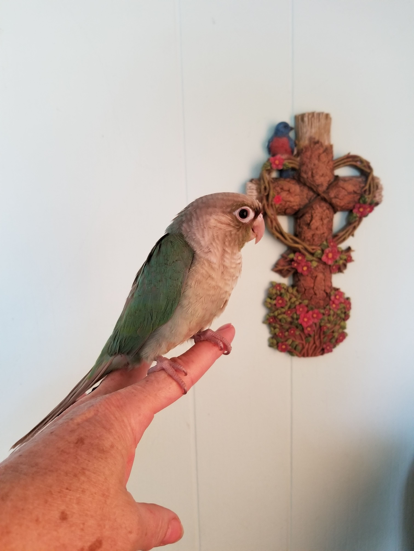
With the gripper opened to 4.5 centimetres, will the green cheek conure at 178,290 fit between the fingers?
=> No.
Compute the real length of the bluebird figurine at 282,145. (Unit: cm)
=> 5 centimetres.
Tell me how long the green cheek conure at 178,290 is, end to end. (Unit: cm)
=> 23 centimetres.
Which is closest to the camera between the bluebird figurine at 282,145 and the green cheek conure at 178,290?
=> The green cheek conure.
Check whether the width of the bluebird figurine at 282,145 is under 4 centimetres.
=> Yes.
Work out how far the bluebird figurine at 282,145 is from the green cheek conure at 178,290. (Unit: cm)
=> 19 centimetres.
